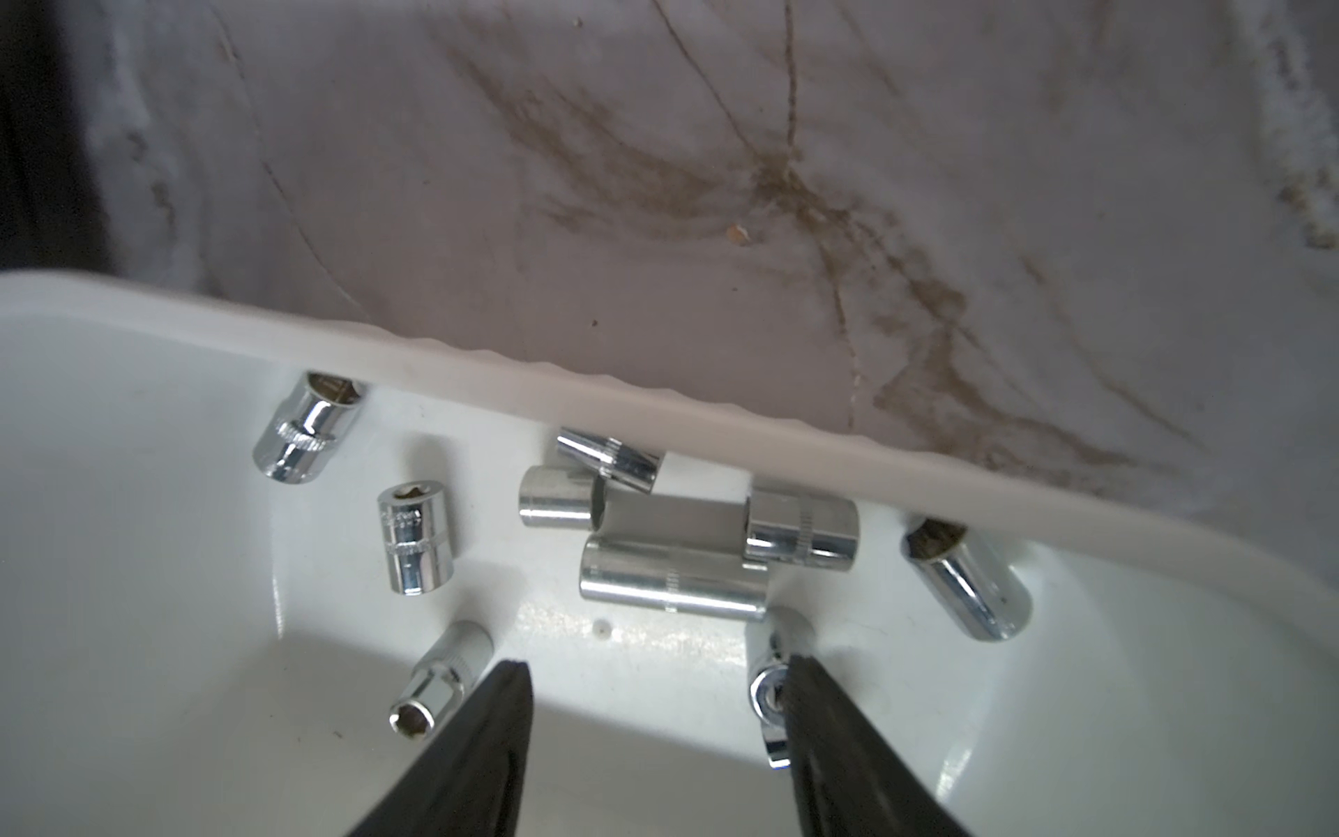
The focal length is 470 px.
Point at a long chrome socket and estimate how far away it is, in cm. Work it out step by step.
Location: (973, 582)
Opposite edges: (940, 601), (997, 555)
Apparent size = sqrt((997 - 940)^2 + (601 - 555)^2) = 73 px
Actual size: about 1.6 cm
Distance from the camera = focal length * actual size / apparent size = 470 * 1.6 / 73 = 10.3 cm
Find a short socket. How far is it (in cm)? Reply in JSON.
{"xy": [411, 503], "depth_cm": 12.8}
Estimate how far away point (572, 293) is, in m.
0.123
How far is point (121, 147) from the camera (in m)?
0.133
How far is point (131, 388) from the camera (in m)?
0.103
